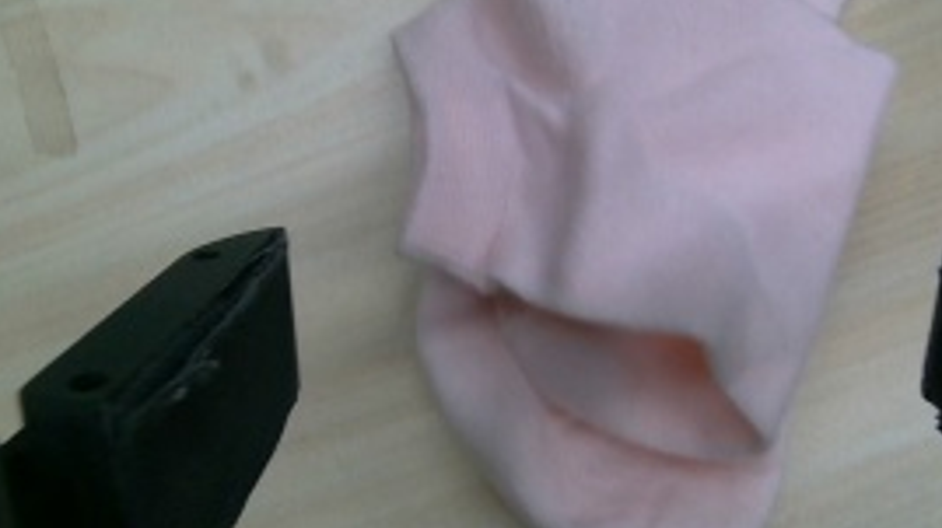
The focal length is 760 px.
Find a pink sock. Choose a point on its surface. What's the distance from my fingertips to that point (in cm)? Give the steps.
Where the fingertips would meet: at (607, 278), depth ≈ 11.4 cm
Pink sock: at (642, 208), depth ≈ 13.5 cm
Forward = object depth - fingertip depth = 13.5 - 11.4 = 2.1 cm
Right of the fingertips ≈ 0.8 cm
Down from the fingertips ≈ -1.1 cm
Total distance = √(forward² + right² + down²) = √(2.1² + 0.8² + (-1.1)²) = 2.5 cm
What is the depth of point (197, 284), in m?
0.08
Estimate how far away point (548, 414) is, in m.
0.15
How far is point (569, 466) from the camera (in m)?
0.15
